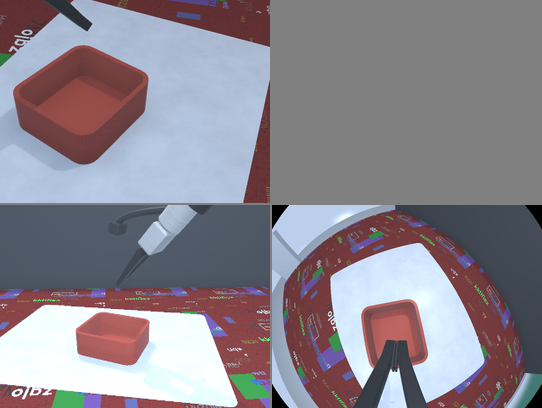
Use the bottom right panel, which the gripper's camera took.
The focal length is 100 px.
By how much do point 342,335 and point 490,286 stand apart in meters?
0.646

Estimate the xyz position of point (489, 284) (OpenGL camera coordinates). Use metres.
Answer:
(0.400, 0.107, -0.342)

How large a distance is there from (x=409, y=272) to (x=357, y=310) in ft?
0.719

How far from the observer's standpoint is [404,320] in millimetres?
275

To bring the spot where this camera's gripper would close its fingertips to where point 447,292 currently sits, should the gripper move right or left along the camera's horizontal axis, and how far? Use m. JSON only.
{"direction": "right", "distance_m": 0.150}

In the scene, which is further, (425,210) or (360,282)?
(425,210)

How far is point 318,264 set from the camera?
32.8 centimetres

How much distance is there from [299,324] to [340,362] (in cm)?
30.1

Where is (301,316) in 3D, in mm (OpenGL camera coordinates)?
(-490, -48, -250)

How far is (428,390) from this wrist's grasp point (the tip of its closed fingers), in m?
0.261

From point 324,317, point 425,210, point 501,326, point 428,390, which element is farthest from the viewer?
point 425,210

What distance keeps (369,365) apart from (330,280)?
0.357 m

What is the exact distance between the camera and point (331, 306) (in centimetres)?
27.5

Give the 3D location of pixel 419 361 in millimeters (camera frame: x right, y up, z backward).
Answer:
(29, -124, -195)

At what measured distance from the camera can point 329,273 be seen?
314mm

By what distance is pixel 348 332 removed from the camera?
25.7 cm

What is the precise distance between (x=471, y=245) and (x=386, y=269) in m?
0.428

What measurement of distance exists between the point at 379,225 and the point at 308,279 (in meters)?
0.510

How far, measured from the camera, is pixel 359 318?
0.891ft

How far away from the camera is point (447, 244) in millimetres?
390

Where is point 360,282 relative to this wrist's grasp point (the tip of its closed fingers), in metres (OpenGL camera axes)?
(-0.151, 0.127, -0.202)

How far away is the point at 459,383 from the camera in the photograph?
0.736 feet

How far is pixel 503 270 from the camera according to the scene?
25.9 centimetres

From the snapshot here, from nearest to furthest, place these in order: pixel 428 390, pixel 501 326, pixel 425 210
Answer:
1. pixel 428 390
2. pixel 501 326
3. pixel 425 210

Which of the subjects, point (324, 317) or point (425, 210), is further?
point (425, 210)

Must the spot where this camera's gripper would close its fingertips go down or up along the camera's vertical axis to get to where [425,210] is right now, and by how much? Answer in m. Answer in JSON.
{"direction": "up", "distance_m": 0.617}
